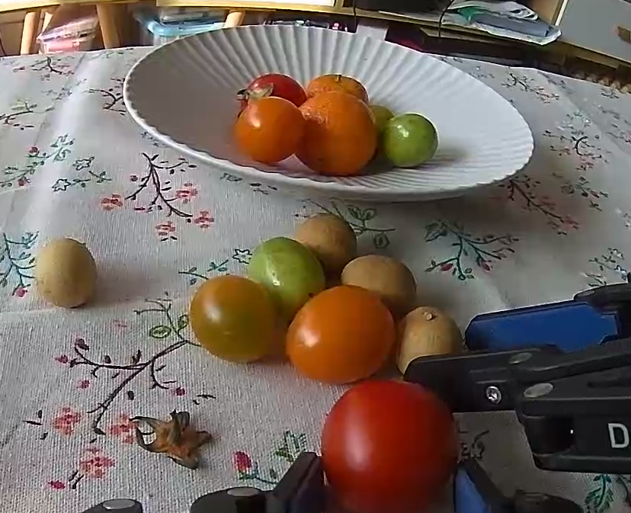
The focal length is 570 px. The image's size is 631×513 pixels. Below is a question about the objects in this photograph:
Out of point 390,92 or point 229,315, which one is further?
point 390,92

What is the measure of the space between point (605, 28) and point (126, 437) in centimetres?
147.1

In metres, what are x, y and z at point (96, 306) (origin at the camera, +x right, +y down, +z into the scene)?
(-0.083, 0.016, 0.203)

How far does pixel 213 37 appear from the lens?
0.328m

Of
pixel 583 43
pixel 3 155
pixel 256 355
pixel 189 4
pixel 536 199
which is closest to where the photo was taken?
pixel 256 355

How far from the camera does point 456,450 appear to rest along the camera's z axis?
0.452 ft

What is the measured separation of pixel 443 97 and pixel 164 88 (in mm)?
163

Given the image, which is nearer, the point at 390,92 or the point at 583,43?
the point at 390,92

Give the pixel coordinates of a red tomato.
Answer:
[389,450]

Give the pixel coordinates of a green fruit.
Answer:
(286, 273)

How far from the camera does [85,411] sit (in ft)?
0.549

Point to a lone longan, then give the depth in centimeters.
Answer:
(65,273), 19.2 centimeters

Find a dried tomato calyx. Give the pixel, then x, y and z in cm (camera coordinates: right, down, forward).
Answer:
(172,437), at (-4.4, 5.3, 16.2)

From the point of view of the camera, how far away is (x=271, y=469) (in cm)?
16.0

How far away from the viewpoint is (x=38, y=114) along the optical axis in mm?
311

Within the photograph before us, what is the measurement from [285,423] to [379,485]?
5.2 centimetres

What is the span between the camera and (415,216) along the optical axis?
0.876ft

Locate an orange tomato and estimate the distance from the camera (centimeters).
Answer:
(340, 332), 17.8 centimeters

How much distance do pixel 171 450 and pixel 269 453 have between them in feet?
0.099

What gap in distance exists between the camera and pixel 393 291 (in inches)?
7.93

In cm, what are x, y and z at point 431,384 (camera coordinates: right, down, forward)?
(3.4, 3.7, 16.2)

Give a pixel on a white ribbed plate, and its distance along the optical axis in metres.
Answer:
(466,122), 0.309 metres

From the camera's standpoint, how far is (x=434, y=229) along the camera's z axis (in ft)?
0.854
